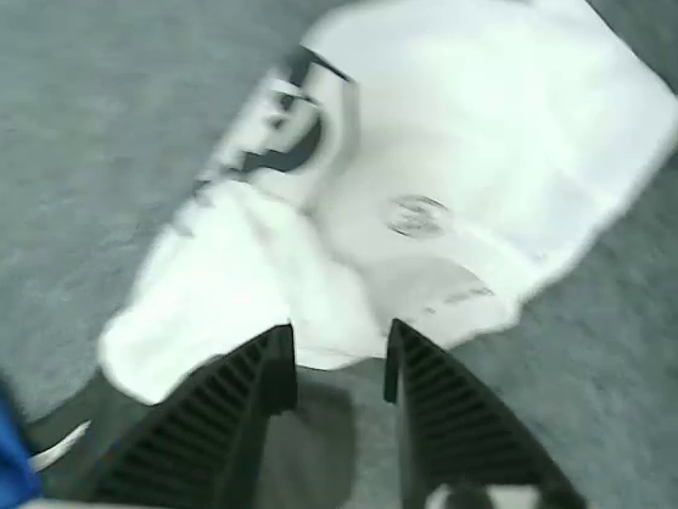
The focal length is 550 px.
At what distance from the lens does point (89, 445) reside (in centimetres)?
30.8

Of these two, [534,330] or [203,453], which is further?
[534,330]

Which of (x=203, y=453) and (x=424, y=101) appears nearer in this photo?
(x=203, y=453)

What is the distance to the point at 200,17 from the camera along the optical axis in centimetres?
34.5

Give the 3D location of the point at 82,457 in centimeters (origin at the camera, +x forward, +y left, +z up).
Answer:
(30.7, 14.4, -11.3)

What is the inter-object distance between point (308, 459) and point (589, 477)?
0.14m

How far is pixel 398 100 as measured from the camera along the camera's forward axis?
296 millimetres

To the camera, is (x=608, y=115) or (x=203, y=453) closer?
(x=203, y=453)

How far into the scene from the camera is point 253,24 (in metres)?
0.34

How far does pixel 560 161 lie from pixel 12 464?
1.114 ft

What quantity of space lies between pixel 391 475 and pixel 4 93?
34.4 cm

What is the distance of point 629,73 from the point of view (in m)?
0.28

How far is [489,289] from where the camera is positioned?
28.6 centimetres

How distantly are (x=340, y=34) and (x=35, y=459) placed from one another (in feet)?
0.98

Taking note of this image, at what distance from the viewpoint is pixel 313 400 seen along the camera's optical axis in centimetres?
30.3

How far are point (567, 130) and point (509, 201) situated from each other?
0.05 m

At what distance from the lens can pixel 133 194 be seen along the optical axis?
0.34 m

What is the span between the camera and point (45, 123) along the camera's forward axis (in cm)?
35.4

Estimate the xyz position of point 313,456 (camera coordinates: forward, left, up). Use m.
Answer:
(0.299, 0.014, -0.109)

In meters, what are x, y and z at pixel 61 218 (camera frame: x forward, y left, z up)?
(0.343, 0.175, 0.023)

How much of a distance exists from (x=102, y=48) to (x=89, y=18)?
0.03 meters
